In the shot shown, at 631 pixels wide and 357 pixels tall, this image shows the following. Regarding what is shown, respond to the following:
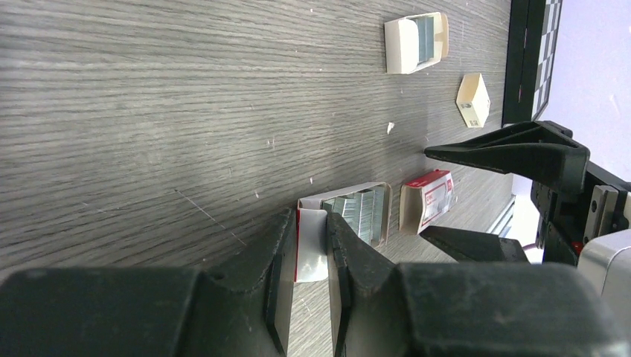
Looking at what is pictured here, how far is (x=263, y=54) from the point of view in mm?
127

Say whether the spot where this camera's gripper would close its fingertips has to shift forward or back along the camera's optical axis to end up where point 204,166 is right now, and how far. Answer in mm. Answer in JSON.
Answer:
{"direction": "back", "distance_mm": 35}

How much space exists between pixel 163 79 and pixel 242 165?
4.2 cm

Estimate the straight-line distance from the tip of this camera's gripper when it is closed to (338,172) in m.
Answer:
0.039

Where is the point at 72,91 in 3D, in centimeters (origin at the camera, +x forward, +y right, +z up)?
(8.2, -6.3, 2.3)

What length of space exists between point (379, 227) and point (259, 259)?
123mm

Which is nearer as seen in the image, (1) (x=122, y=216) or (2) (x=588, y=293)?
(2) (x=588, y=293)

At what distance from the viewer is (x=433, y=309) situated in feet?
0.102

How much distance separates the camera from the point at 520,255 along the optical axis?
0.777 feet

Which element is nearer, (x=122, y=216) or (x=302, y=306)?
(x=122, y=216)

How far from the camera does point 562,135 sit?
0.184 m

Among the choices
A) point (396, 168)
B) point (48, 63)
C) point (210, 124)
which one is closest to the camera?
point (48, 63)

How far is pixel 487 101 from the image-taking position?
325mm

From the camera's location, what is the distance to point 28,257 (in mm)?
81

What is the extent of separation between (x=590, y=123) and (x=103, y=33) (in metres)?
0.719

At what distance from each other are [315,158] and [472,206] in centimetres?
33.3

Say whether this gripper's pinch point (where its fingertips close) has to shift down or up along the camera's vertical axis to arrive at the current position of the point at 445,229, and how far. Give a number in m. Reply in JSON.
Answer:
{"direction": "down", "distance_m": 0.023}

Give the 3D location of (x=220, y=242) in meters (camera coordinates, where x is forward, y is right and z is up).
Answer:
(0.125, -0.037, -0.024)

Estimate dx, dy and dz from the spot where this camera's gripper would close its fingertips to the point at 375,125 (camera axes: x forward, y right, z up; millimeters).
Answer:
(50, 40, 52)

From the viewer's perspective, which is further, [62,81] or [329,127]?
[329,127]

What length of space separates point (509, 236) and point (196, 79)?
74.9 centimetres

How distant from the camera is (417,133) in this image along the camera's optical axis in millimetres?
249

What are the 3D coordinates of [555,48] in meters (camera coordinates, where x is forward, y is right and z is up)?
(0.505, 0.381, 0.210)

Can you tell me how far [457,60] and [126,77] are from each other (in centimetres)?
28.4

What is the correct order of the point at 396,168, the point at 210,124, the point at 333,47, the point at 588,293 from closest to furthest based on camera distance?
1. the point at 588,293
2. the point at 210,124
3. the point at 333,47
4. the point at 396,168

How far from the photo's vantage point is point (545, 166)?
0.172m

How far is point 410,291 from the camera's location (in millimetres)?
33
